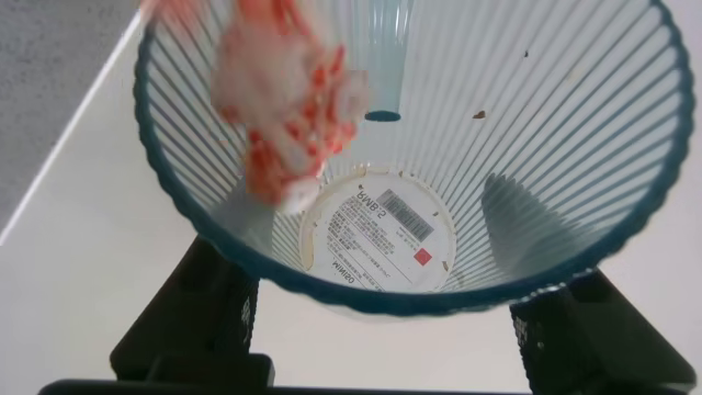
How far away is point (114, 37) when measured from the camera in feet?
0.892

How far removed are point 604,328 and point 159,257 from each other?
332 mm

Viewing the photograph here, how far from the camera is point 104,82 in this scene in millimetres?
298

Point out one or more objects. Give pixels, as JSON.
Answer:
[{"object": "ribbed cup", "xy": [461, 165]}]

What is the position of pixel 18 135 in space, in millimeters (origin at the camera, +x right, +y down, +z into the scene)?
(-236, -47, 251)

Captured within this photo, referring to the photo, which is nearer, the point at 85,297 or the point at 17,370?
the point at 85,297

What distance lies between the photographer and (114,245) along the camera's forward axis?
0.326m

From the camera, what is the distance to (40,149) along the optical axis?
289 mm

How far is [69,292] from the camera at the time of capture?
0.343 m

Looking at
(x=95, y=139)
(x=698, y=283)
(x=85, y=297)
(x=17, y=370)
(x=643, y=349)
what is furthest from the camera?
(x=17, y=370)

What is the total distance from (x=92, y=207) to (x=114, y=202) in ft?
0.082

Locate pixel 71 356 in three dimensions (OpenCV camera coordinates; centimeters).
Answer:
(-27.4, 15.3, 34.9)

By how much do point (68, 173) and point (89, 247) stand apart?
0.230 ft

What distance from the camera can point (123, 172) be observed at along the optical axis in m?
0.315

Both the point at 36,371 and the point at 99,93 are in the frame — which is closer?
the point at 99,93

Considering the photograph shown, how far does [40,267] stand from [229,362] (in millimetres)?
406

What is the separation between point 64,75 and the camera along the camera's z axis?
24.9 centimetres

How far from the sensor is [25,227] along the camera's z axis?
1.120ft
